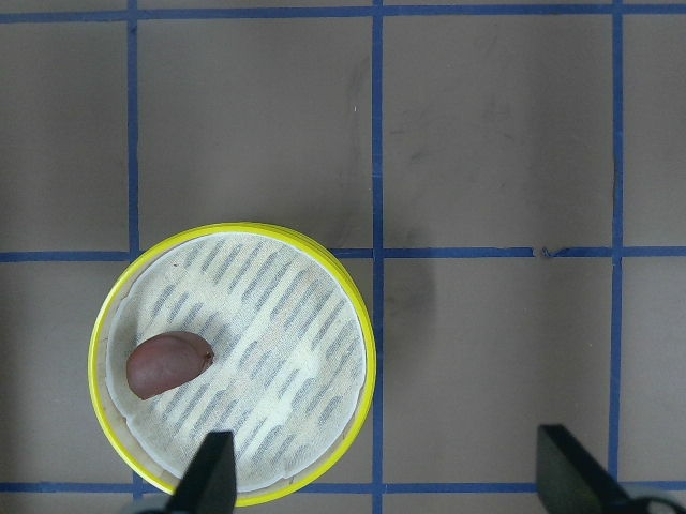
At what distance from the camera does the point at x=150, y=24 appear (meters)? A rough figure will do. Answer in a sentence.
I'd estimate 0.49 m.
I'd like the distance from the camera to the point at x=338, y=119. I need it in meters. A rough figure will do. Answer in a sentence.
I'd estimate 0.49 m.
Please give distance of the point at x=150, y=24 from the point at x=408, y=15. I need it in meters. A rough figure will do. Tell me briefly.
About 0.26 m.
